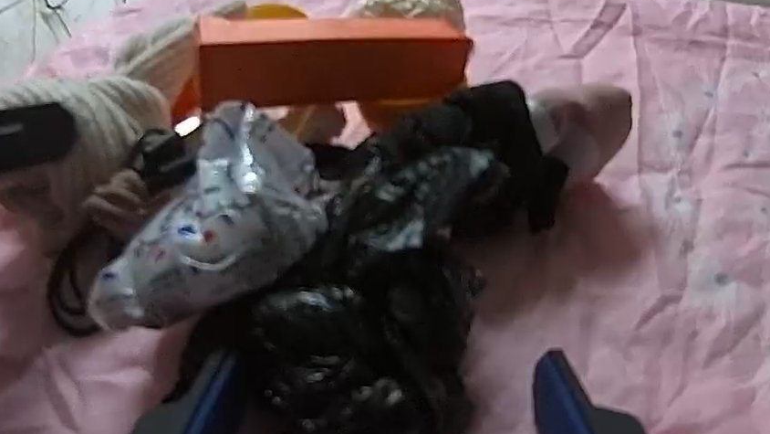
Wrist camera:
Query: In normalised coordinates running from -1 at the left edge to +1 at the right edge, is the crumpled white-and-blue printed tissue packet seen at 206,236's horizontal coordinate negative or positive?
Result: negative
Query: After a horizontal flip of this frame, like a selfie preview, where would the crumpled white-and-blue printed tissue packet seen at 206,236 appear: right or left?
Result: right
